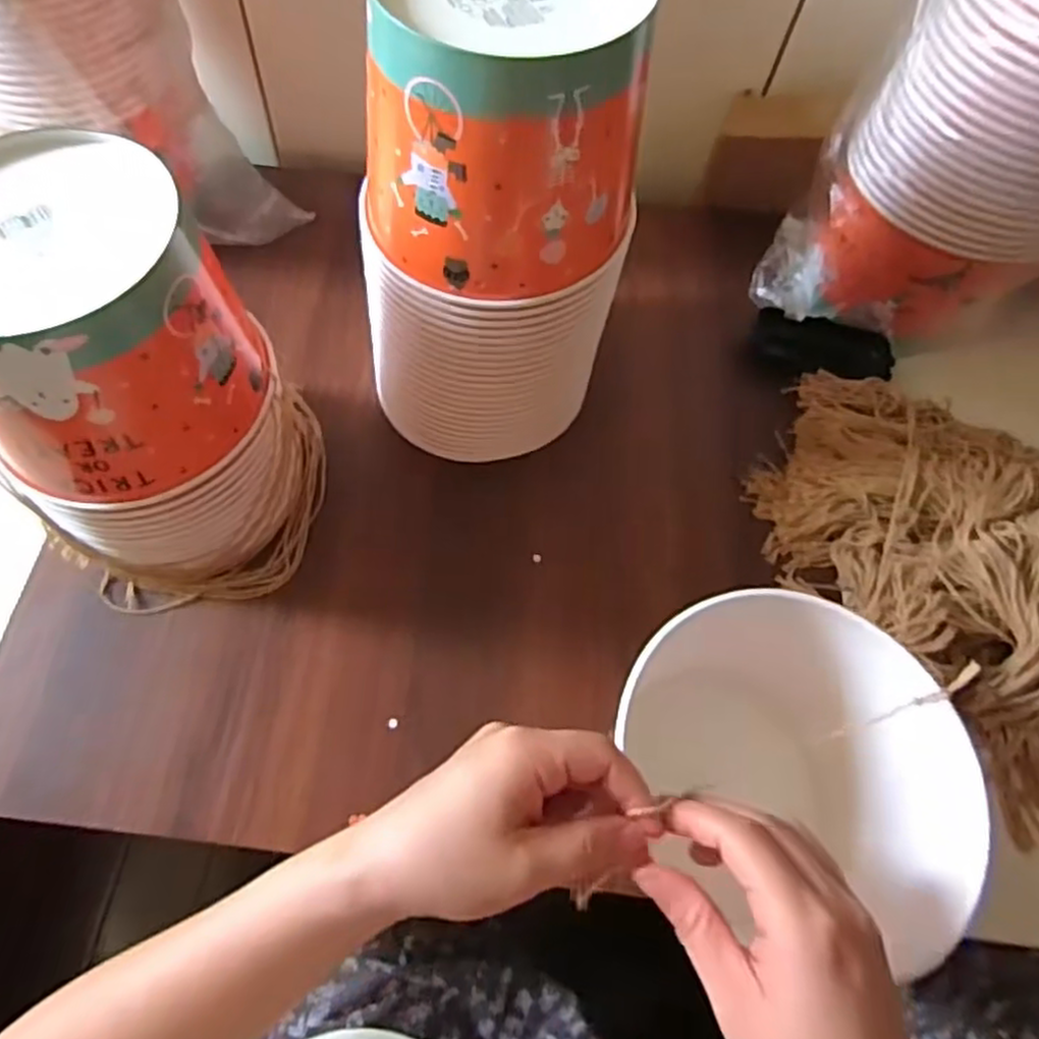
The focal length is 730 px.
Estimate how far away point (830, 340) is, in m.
0.580
